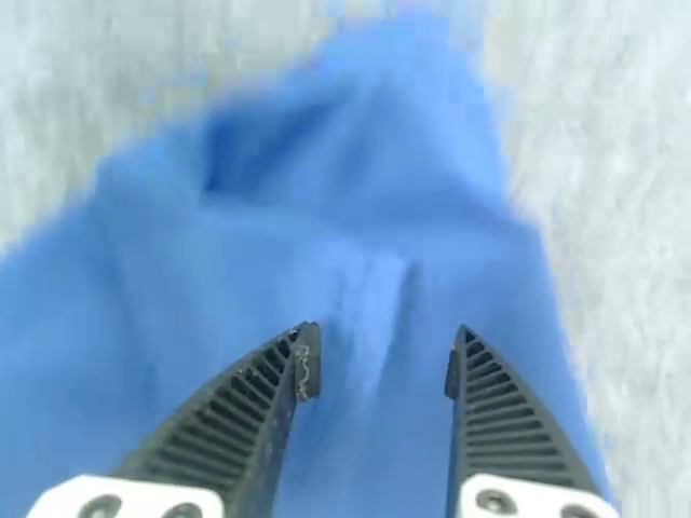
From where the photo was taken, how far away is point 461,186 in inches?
6.84

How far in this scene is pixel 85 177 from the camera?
0.497ft

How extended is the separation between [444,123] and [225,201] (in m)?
0.081

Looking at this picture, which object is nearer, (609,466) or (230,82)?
(230,82)

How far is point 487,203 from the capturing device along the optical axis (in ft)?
0.578

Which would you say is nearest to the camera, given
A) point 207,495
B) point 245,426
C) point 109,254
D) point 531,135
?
point 207,495

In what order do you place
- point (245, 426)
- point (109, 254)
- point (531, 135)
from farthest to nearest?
point (531, 135), point (109, 254), point (245, 426)

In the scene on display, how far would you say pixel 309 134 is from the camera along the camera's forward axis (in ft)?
0.536

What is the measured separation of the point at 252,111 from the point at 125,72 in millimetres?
40

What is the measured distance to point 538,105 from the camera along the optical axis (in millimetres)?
179

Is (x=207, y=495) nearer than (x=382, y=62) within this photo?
Yes

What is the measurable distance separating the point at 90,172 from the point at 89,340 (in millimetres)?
53

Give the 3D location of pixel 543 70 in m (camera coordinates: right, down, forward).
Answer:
(0.068, -0.069, 0.178)

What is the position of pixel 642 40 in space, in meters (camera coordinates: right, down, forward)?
(0.109, -0.083, 0.185)

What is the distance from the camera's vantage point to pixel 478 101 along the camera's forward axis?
17.4 cm

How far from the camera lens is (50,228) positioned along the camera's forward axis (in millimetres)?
150

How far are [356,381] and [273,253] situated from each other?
5.0 centimetres

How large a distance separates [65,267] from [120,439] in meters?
0.056

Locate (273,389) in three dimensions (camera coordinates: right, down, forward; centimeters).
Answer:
(-1.8, 2.9, 10.7)

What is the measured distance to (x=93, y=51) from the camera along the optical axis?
150 mm

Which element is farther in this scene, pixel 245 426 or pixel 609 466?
pixel 609 466

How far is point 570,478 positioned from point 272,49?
0.477 ft

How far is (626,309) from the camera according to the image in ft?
0.630
